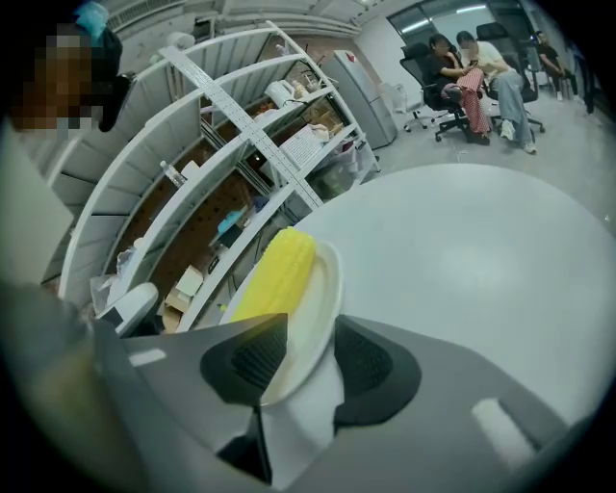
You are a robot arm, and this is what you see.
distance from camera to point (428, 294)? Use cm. Approximately 7.8 centimetres.
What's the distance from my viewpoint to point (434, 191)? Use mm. Approximately 118 millimetres.
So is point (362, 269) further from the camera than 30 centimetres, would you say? No.
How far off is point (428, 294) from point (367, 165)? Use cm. Approximately 156.1 centimetres.
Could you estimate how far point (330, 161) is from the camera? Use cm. Approximately 120.0 centimetres.
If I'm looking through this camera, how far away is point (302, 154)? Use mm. Approximately 922 millimetres.
